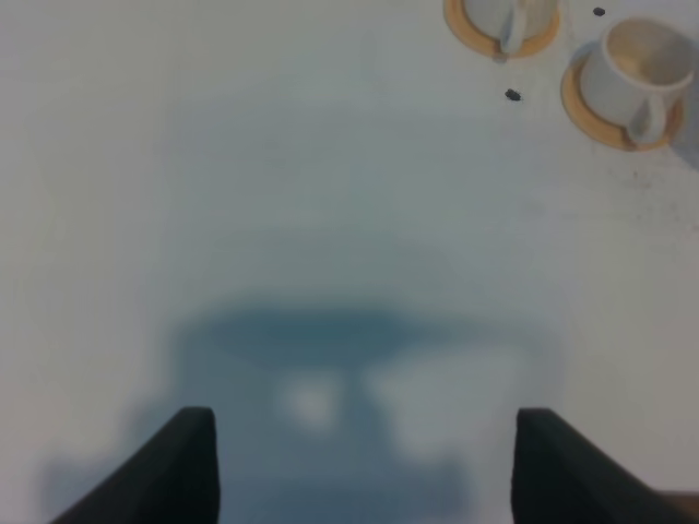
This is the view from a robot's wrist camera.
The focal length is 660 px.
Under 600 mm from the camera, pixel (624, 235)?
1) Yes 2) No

1) Yes

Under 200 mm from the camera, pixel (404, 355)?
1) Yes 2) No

2) No

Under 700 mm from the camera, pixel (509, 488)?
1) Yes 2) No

1) Yes

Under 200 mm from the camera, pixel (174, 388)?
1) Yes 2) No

2) No

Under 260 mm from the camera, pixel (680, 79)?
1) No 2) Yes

1) No

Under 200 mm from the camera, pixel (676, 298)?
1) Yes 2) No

2) No

